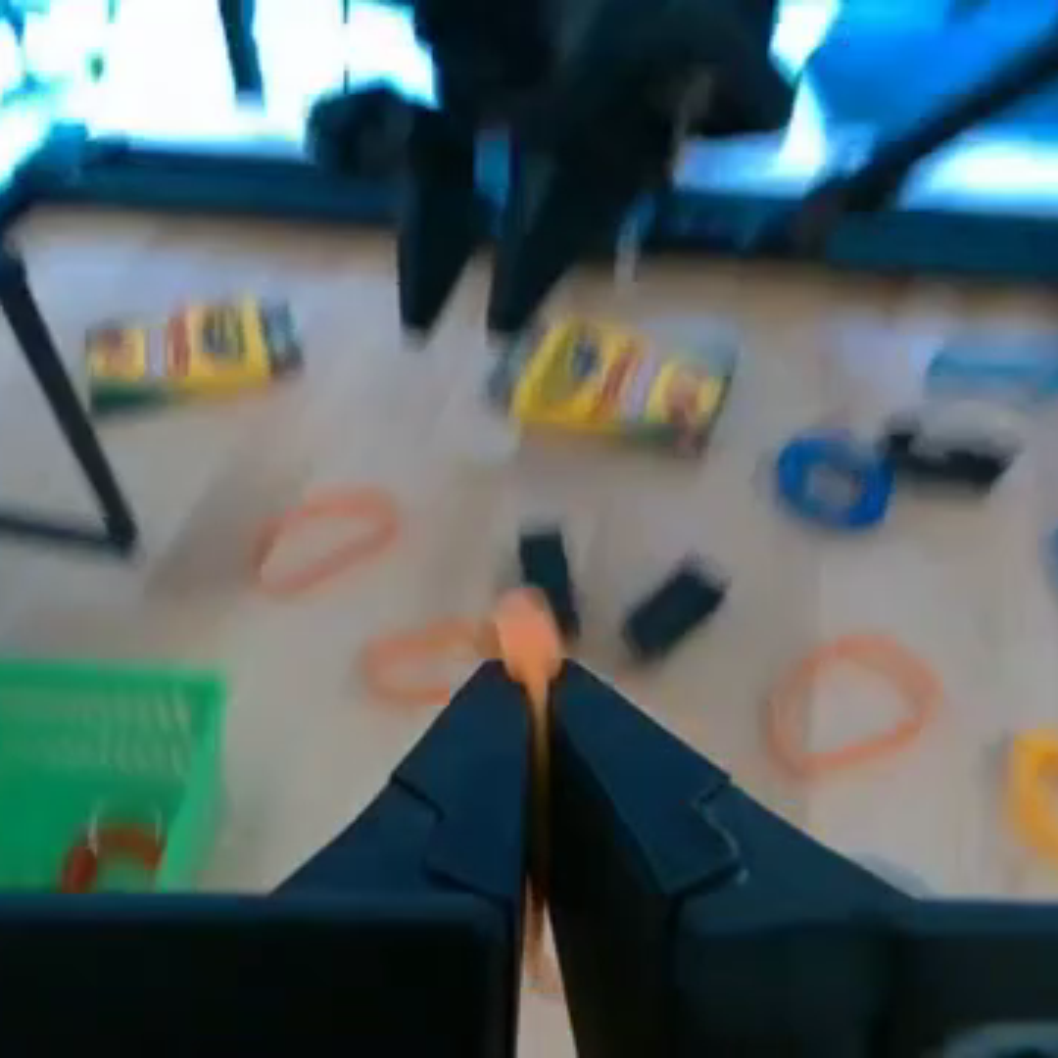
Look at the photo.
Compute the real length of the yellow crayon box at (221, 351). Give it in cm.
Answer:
11.4
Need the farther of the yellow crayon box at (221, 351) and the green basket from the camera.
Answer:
yellow crayon box
